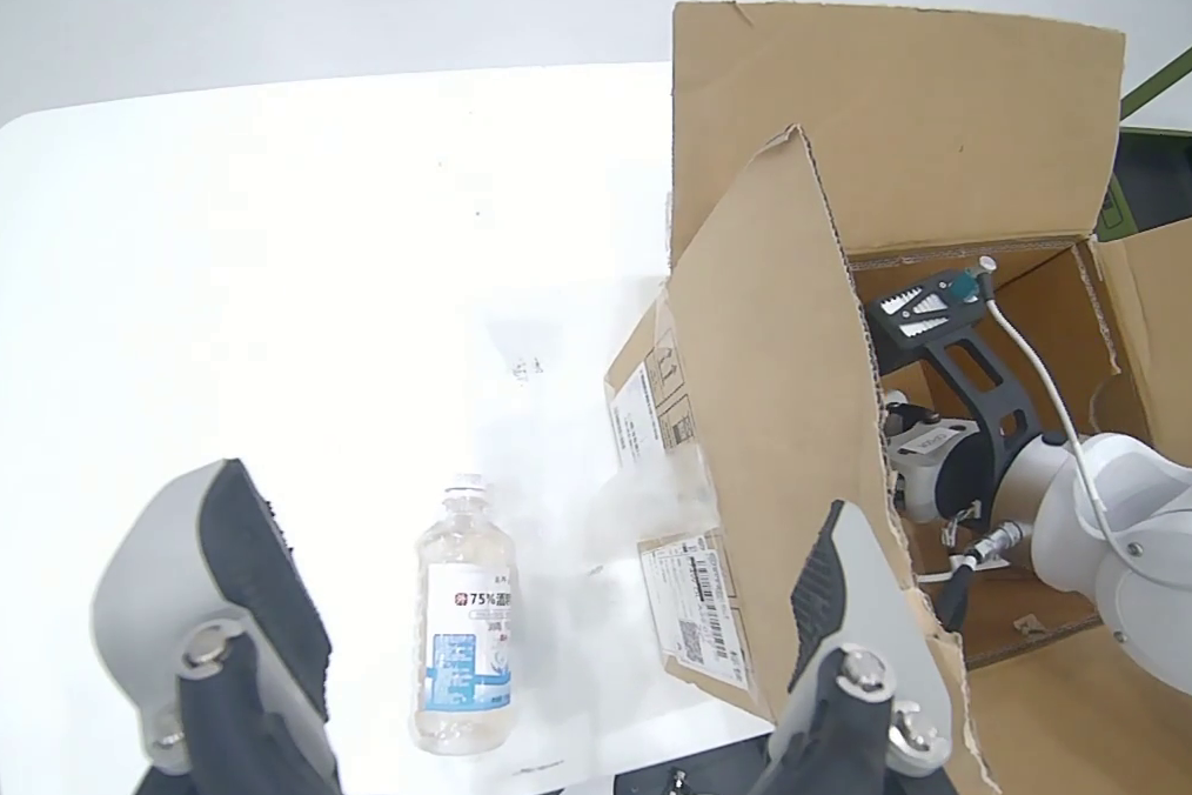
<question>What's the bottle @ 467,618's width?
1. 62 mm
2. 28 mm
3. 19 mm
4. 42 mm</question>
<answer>1.</answer>
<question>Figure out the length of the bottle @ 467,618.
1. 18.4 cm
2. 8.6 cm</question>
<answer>1.</answer>
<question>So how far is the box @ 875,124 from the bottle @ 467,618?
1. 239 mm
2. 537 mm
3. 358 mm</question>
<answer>3.</answer>
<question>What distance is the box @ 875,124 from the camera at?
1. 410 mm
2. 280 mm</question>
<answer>2.</answer>
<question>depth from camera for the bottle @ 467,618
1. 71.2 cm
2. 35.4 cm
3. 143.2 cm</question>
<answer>2.</answer>
